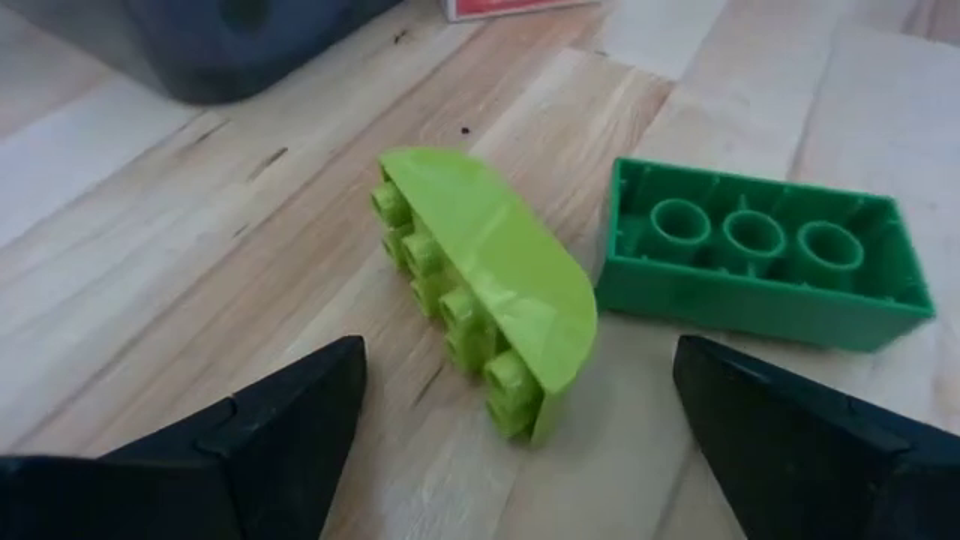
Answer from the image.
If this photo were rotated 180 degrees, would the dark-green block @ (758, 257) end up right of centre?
no
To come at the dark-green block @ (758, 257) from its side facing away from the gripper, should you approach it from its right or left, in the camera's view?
right
